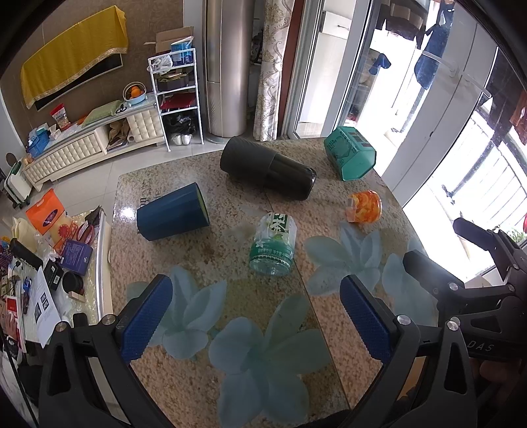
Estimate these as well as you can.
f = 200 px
Input: Which way, right or left, should the robot turn its wrist to bring the dark blue cup at <173, 215> to the middle of the picture?
Output: left
Input: Suppose the robot is aiming for the black tumbler at <267, 171> but is positioned above the dark blue cup at <173, 215> by mistake. To fix this, should it move right or left?
Output: right
Input: Quick one: tapping the orange jar at <364, 206> to move it farther from the black tumbler at <267, 171>. right or left side, as seen in the image?
Output: left
Input: To centre the orange jar at <364, 206> in a zoomed-in view, which direction should the image itself be dragged, right or left?
Output: left
